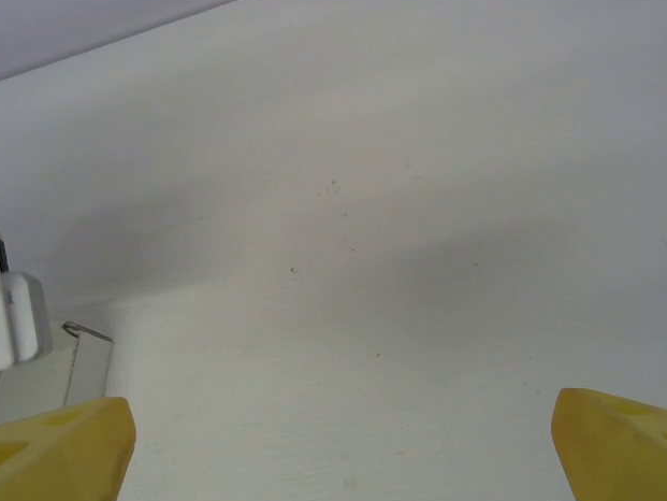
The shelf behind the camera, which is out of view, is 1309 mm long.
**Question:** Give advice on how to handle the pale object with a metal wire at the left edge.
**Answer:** Approach it slowly and grip it gently by its flat sides, keeping clear of the metal wire.

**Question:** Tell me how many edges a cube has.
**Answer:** A cube has 12 edges.

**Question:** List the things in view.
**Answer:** There are two yellow gripper fingers, a white surface with small dark specks, and some pale objects at the left edge, one with a bit of metal wire.

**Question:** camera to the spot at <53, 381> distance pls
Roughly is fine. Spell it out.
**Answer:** twelve inches

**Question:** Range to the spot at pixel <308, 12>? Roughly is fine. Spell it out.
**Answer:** sixteen inches

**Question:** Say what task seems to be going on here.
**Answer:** No clear task is under way, as the gripper is just held open over a mostly bare white surface.

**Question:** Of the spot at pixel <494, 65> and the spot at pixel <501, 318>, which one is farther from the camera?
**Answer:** the spot at pixel <494, 65>

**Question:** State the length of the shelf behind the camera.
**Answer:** The shelf is 1309 mm long.

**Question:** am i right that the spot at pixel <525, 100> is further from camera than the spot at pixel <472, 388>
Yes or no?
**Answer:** yes

